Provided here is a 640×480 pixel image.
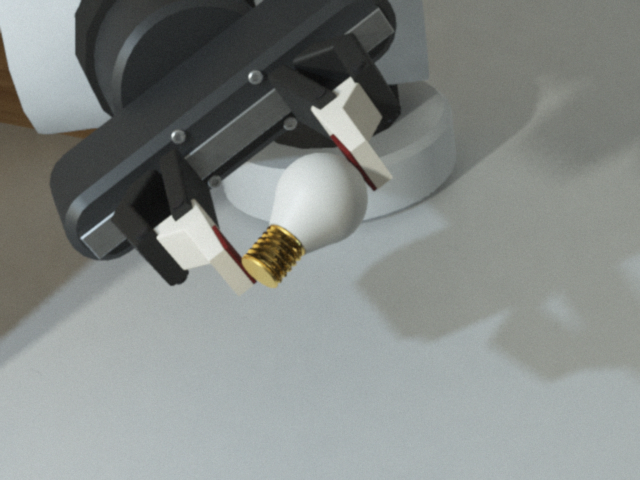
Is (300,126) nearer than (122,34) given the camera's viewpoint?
No

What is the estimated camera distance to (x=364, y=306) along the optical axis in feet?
2.15

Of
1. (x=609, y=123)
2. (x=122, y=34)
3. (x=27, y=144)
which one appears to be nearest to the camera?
(x=122, y=34)

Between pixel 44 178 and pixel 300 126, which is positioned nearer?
pixel 300 126

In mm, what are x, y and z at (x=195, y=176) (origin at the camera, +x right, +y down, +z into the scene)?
(-43, -22, 478)

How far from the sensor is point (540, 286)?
0.65m

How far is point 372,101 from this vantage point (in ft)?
1.46

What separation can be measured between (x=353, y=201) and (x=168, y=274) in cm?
7.6

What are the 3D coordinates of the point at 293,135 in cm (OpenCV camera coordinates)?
(-1.4, -5.5, 73.1)

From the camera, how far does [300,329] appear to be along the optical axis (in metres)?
0.65

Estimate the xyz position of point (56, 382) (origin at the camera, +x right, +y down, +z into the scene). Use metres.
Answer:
(-0.122, 0.066, 0.636)

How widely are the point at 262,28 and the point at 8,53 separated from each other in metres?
0.14

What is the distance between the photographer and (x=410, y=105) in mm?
760

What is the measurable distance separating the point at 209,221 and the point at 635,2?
577mm

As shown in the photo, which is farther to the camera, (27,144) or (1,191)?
(27,144)

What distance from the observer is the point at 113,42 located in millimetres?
529

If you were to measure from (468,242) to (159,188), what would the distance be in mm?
252

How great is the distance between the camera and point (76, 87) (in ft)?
1.96

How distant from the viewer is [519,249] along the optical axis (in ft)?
2.23

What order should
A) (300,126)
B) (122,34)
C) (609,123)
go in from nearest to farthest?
(122,34), (300,126), (609,123)

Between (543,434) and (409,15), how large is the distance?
231mm

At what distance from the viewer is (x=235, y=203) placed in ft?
2.46

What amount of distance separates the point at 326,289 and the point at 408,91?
156 millimetres
